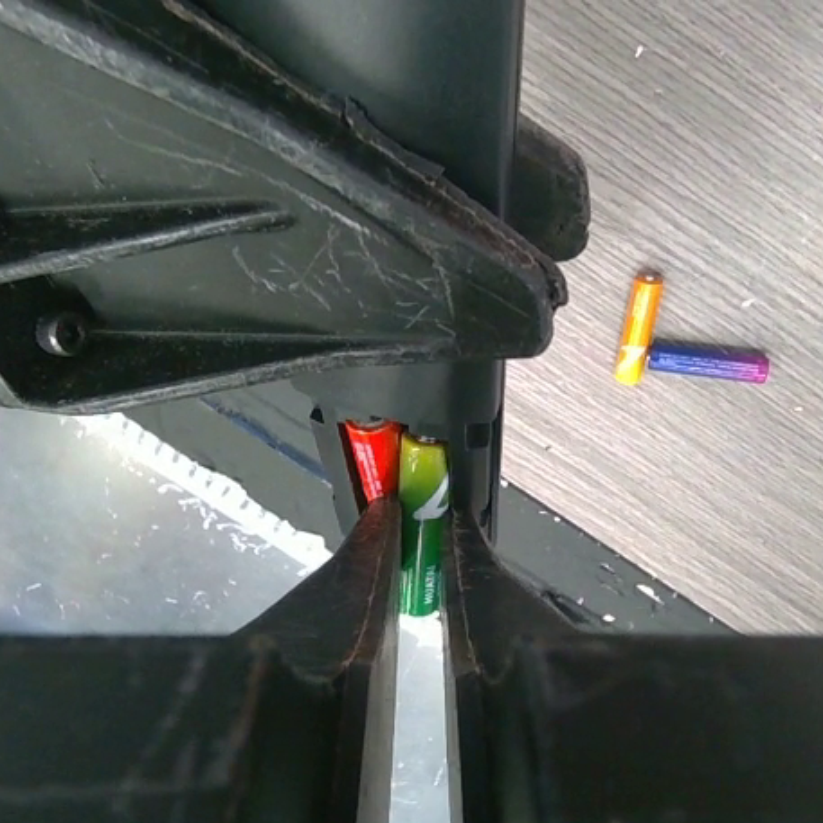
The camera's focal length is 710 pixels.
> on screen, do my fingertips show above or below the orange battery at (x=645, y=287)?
below
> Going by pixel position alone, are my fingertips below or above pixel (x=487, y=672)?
above
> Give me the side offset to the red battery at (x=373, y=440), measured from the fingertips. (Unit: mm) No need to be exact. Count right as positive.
-8
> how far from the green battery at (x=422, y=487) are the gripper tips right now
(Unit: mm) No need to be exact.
14
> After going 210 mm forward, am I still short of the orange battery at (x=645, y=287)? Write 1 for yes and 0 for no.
0
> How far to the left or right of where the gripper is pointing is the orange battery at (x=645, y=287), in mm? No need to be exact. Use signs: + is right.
+78
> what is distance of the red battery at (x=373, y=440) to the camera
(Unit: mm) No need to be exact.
130
